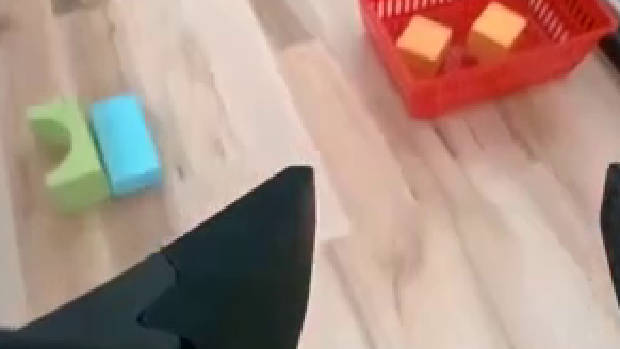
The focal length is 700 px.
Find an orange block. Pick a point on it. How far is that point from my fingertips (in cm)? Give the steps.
Where the fingertips would meet: pixel (462, 197), depth ≈ 10.9 cm
Orange block: pixel (499, 28), depth ≈ 47.7 cm
Ahead = object depth - fingertip depth = 47.7 - 10.9 = 36.8 cm
Right of the fingertips ≈ 6.1 cm
Down from the fingertips ≈ -5.3 cm
Total distance = √(ahead² + right² + down²) = √(36.8² + 6.1² + (-5.3)²) = 37.7 cm
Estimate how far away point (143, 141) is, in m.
0.413
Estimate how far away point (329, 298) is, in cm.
38.0
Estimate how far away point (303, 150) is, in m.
0.439
